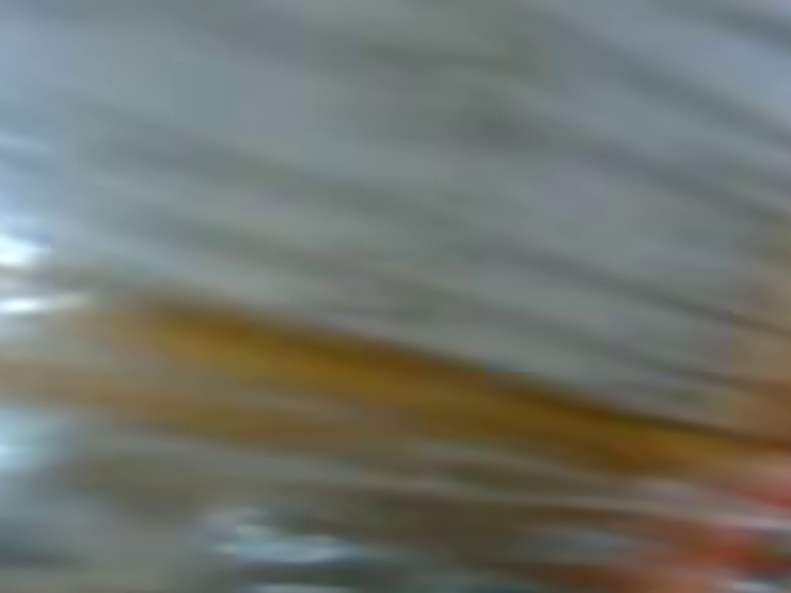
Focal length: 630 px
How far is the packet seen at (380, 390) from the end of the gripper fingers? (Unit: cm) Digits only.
3.3
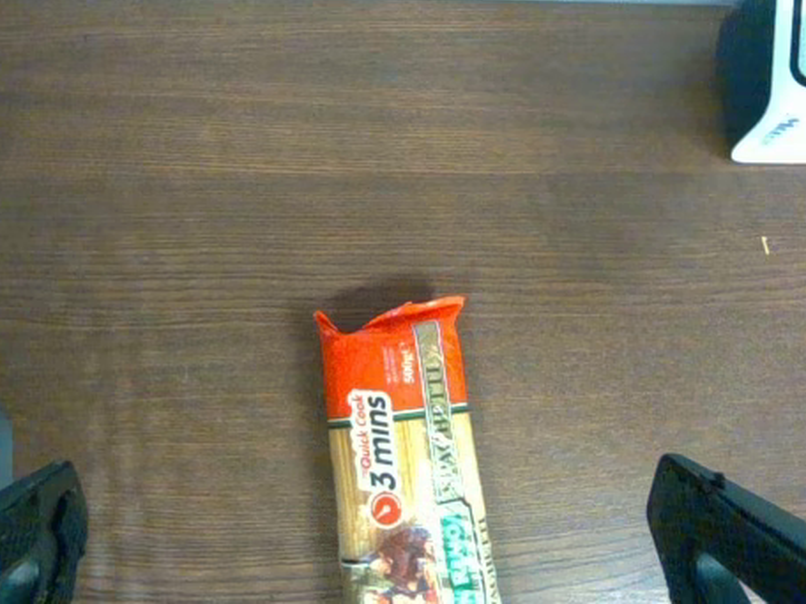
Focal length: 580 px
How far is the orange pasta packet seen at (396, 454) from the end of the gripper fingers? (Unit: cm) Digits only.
23.4
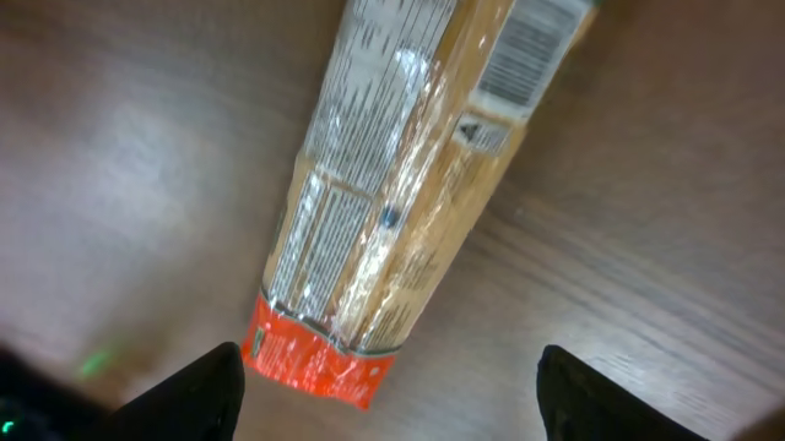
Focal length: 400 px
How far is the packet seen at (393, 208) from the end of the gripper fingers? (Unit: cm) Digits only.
8.7
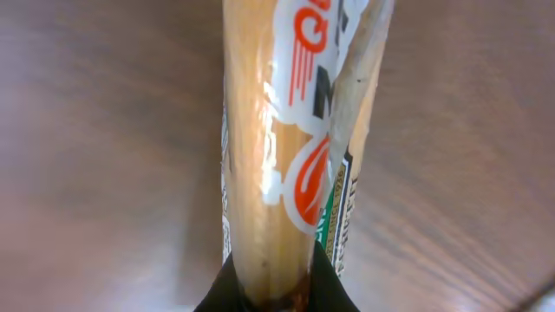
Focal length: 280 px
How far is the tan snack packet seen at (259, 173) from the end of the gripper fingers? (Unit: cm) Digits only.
5.3
